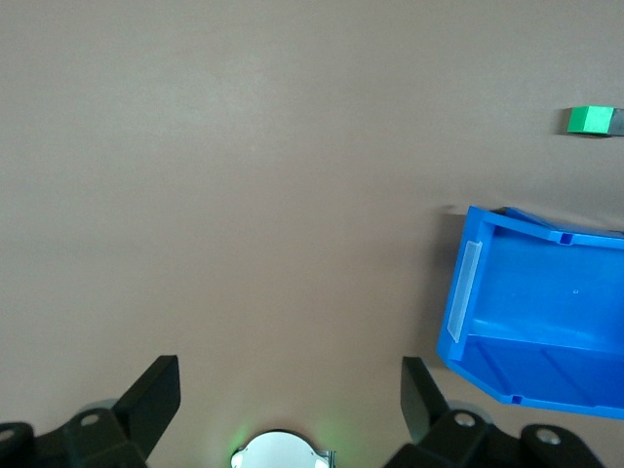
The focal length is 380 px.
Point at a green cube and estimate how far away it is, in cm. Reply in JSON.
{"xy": [590, 119], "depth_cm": 50.3}
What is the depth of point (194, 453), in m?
0.747
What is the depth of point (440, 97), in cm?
54.2
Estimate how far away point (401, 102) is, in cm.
54.8
